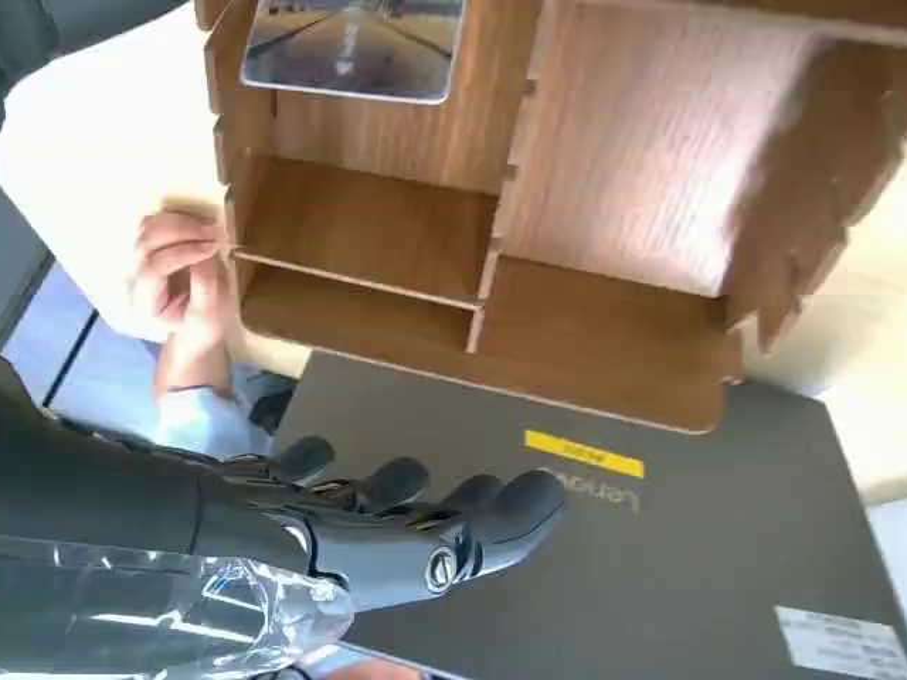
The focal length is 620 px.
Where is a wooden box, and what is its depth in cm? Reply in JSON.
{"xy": [526, 240], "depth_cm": 26.7}
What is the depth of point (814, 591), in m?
0.326
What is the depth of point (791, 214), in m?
0.211
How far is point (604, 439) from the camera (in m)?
0.386
